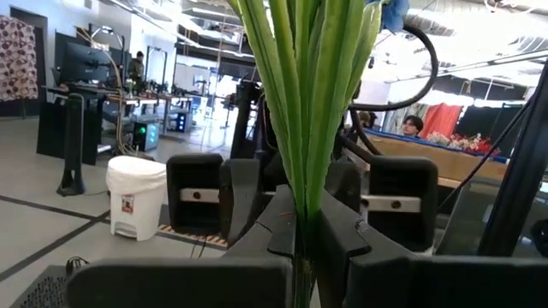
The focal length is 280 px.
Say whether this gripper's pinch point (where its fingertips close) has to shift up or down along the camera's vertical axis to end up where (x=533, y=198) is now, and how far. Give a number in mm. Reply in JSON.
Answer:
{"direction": "down", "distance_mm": 47}

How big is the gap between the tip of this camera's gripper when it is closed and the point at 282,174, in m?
0.081

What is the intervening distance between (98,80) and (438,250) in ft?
13.677

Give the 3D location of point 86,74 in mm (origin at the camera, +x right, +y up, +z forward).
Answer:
(-2410, 1045, 3498)

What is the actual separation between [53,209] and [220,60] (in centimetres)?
335.1

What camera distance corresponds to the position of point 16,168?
3.036 m

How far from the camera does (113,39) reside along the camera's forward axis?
427.8 cm

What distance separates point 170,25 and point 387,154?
4469 mm

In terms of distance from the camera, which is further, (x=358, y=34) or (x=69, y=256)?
(x=69, y=256)

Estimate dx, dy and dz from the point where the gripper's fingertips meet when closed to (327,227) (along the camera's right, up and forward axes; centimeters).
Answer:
(0.4, 0.0, -3.4)

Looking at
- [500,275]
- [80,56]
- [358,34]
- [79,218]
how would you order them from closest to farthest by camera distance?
1. [500,275]
2. [358,34]
3. [79,218]
4. [80,56]

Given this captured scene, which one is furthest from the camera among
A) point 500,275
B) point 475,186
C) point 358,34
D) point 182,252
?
point 182,252

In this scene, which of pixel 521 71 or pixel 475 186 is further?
pixel 521 71

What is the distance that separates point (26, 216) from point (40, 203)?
10.16 inches

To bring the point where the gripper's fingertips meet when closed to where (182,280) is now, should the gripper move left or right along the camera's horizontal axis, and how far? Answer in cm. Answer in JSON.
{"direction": "left", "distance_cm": 2.2}

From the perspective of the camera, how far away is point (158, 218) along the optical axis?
231.2 cm

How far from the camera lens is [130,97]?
4.153m

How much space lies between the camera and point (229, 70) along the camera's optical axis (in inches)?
190.27

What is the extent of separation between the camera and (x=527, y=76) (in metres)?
3.913

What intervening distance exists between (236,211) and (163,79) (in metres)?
5.266

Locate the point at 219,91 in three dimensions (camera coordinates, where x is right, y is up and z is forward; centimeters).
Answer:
(-99.6, 116.0, 489.7)

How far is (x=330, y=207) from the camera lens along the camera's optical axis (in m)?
0.086

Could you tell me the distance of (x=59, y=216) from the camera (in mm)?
2320

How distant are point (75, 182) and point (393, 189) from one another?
332.5cm

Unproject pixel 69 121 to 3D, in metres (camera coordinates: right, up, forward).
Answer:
(-1.989, 0.336, 2.647)

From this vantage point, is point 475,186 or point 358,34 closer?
point 358,34

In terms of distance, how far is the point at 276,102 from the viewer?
0.087 m
